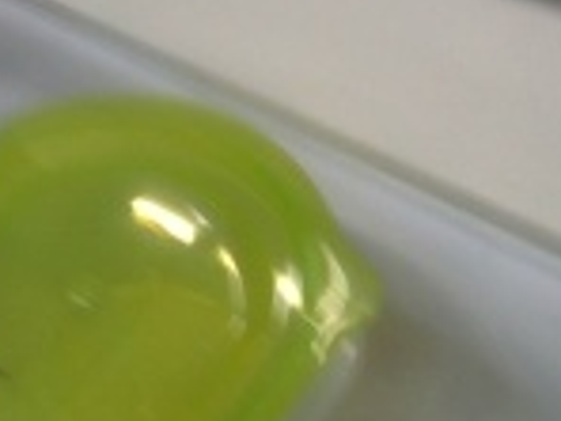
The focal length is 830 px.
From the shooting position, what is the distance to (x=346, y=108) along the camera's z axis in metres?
0.250

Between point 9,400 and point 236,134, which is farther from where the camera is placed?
point 236,134

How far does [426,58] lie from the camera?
257mm

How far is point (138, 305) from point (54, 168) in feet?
0.141

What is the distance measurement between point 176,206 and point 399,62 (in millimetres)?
109

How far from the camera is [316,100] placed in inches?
10.00

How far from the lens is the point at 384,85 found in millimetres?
253

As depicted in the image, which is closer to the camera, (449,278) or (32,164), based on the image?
(32,164)

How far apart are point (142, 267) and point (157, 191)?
0.74 inches

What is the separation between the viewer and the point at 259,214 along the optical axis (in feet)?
0.562

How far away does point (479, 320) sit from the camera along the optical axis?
0.726ft

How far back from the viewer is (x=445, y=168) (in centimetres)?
23.3

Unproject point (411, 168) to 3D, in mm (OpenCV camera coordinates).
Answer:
(36, -12, 236)

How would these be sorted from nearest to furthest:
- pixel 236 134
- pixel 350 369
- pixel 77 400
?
pixel 77 400
pixel 236 134
pixel 350 369

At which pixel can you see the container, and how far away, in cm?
(138, 324), 16.5 cm

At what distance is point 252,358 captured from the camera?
15.3cm

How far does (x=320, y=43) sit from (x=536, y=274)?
0.325 ft

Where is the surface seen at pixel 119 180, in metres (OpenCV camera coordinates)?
(-0.037, -0.007, 0.185)
